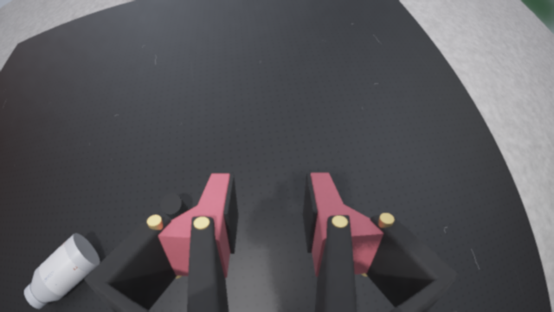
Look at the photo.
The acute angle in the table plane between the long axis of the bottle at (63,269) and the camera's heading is 45 degrees.
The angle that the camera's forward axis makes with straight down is 30 degrees.
